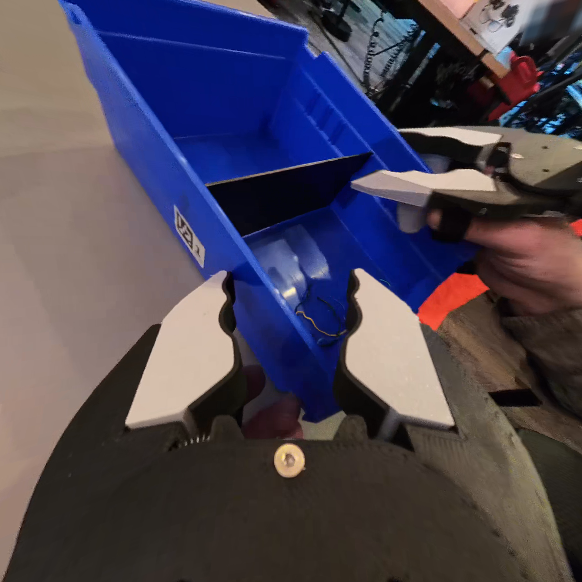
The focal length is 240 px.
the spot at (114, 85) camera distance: 13.4 cm
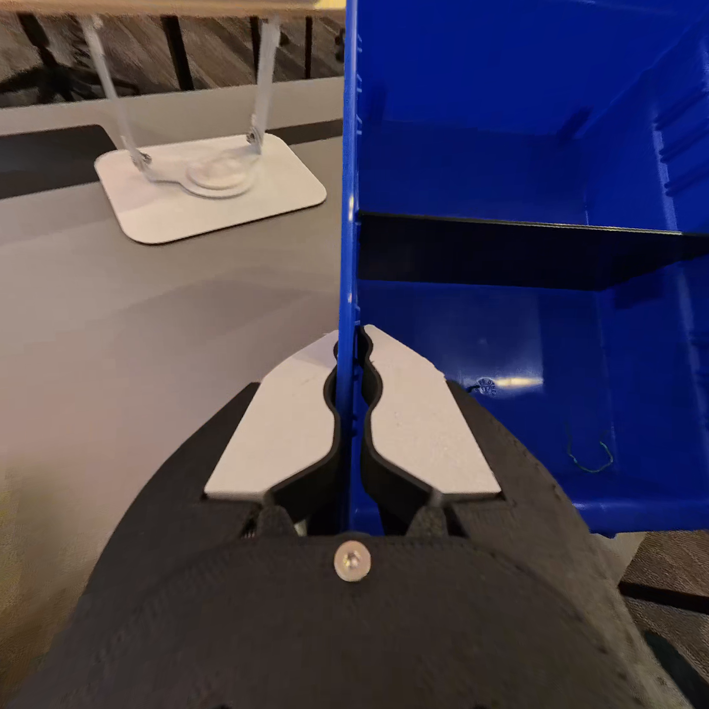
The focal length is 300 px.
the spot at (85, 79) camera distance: 140.7 cm
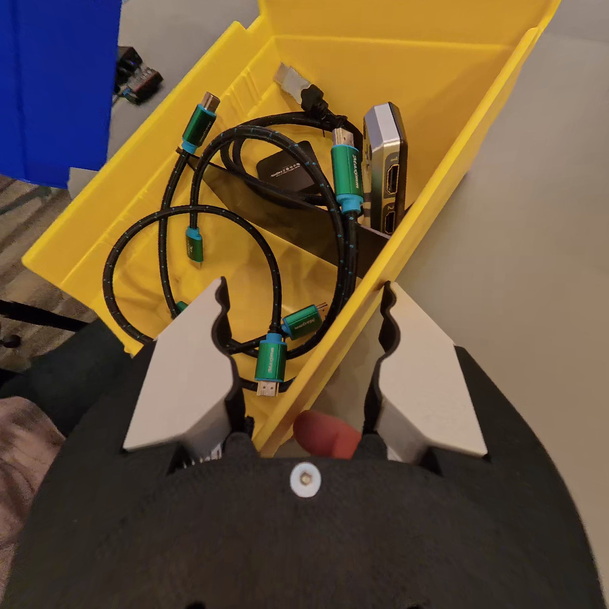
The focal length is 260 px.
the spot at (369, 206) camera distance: 15.4 cm
